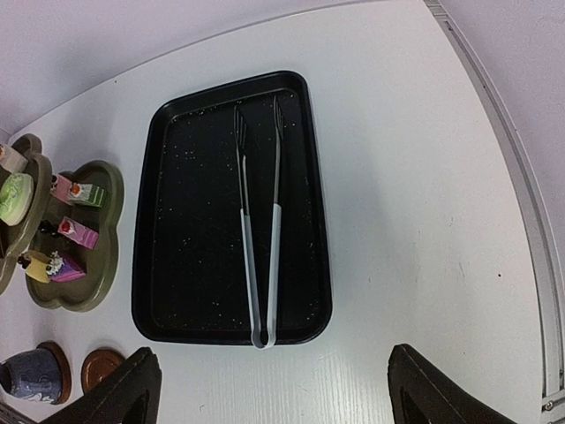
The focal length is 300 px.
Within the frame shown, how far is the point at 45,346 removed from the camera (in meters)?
0.374

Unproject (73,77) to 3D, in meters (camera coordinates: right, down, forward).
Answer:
(-0.462, -0.309, 0.539)

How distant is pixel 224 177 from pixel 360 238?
18.5cm

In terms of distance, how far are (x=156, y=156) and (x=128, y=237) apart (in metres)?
0.124

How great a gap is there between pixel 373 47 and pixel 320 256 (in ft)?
1.049

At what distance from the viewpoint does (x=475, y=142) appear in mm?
311

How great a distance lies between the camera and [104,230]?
1.336 ft

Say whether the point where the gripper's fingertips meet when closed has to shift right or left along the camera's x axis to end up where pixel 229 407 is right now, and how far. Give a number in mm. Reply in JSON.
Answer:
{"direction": "left", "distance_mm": 52}

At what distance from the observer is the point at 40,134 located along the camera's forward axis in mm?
578

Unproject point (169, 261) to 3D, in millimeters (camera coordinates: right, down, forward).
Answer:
(-136, 63, 367)

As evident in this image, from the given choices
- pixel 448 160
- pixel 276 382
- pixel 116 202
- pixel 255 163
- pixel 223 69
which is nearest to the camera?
pixel 276 382

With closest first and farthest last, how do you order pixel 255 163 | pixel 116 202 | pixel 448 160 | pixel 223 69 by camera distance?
pixel 448 160
pixel 255 163
pixel 116 202
pixel 223 69

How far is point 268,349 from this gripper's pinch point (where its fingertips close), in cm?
23.3

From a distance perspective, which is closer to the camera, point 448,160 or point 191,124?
point 448,160

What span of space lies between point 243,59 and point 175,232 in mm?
294

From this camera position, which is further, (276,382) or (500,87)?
(500,87)

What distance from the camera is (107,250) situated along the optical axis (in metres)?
0.387

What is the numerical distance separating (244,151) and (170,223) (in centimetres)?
13.5

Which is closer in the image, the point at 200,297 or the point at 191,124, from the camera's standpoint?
the point at 200,297

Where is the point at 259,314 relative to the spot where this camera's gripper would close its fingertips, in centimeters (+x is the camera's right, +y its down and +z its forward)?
(-1.6, 5.2, 20.3)

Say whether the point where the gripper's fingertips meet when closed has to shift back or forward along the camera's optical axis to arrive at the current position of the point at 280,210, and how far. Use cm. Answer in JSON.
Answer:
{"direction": "forward", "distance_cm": 22.6}

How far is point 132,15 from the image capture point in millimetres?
435

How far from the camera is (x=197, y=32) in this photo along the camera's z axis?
503mm

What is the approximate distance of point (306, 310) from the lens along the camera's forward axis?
30.7 cm

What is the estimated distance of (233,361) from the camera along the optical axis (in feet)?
1.015

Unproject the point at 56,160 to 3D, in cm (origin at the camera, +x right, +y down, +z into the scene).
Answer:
(-45.9, -10.9, 51.5)

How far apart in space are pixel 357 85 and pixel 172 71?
1.074 ft
